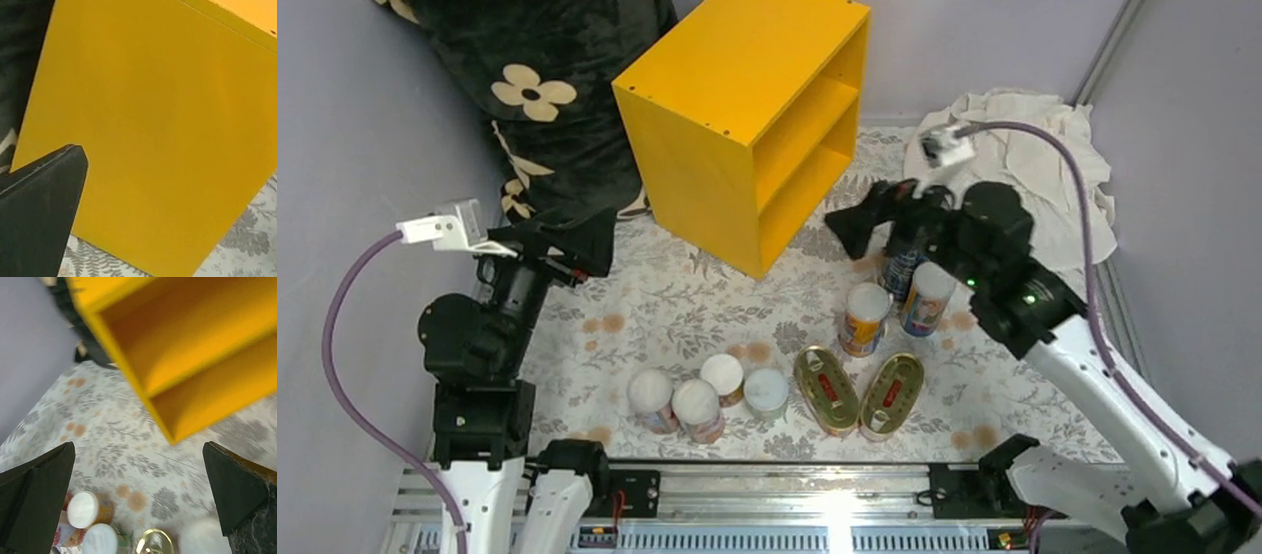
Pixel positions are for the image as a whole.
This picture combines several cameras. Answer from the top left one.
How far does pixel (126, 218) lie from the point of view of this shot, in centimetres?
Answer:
50.8
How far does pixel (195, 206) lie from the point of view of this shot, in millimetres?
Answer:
459
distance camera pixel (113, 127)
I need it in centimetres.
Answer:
43.6
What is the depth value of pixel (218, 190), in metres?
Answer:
0.435
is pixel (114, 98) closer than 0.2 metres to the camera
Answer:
No.
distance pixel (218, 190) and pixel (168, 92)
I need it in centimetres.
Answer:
11.5
